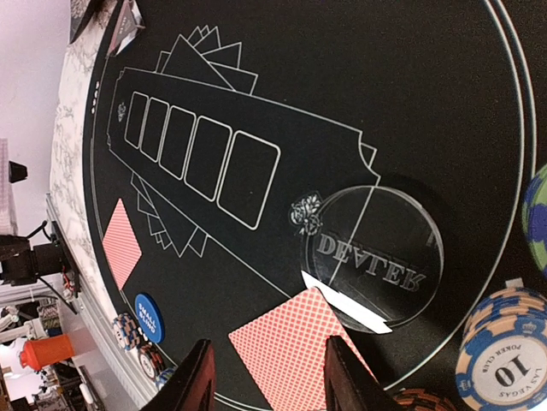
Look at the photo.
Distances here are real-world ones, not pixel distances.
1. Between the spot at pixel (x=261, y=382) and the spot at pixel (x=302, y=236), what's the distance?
About 0.103 m.
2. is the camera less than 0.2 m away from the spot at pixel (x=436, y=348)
Yes.
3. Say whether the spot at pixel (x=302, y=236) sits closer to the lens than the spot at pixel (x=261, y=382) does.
Yes.
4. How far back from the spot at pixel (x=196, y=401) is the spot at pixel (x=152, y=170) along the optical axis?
About 0.147 m.
